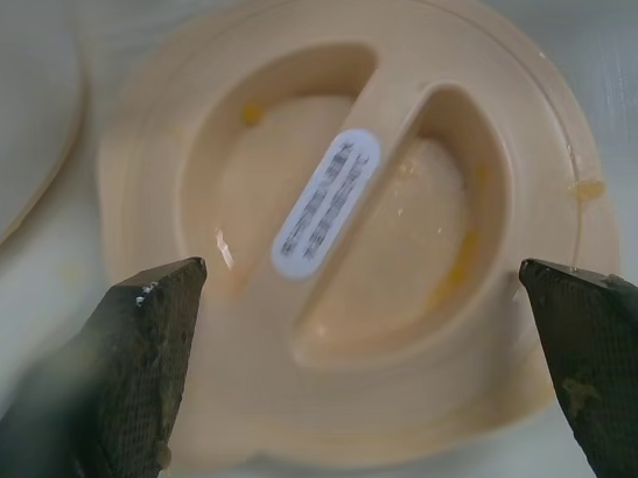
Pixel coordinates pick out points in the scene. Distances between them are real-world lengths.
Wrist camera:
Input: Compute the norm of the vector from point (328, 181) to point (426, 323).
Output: 3.9 centimetres
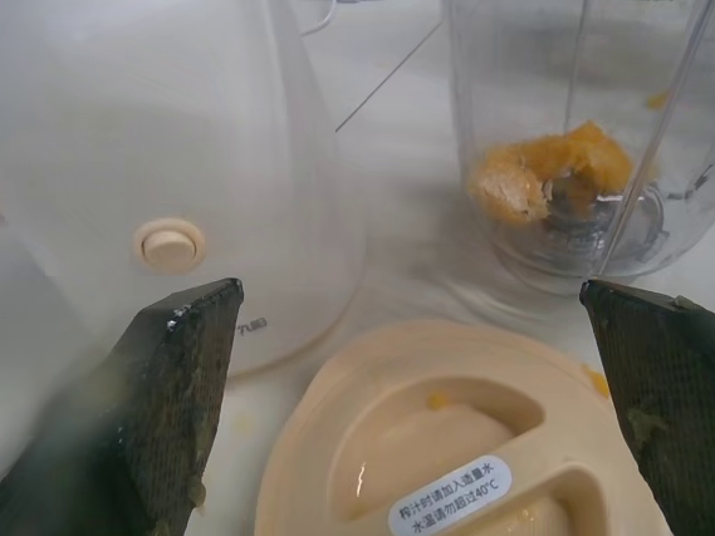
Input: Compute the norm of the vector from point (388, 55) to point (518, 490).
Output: 33.3 centimetres
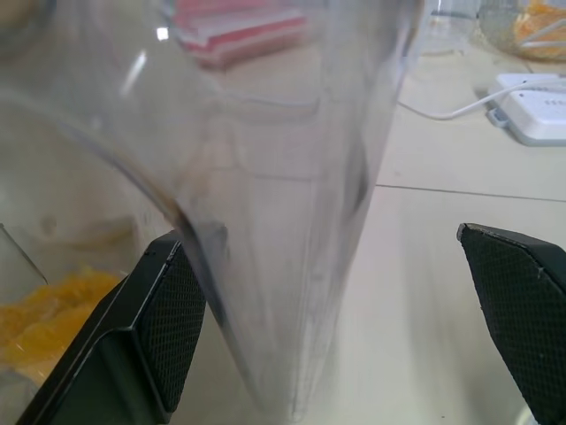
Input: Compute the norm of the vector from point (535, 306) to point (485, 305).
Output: 2.1 centimetres
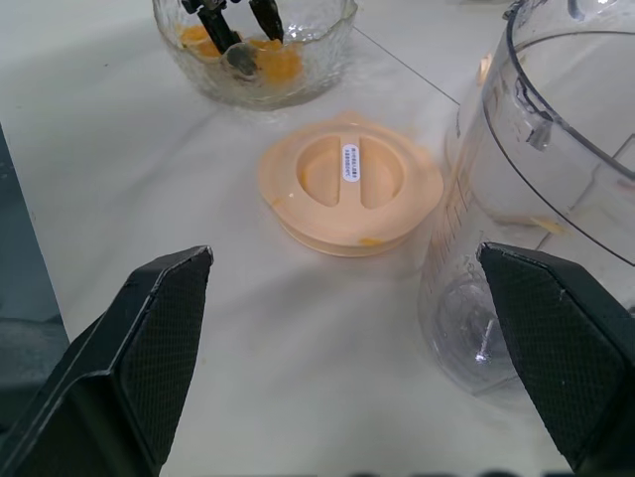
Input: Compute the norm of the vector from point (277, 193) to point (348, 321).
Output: 10.5 centimetres
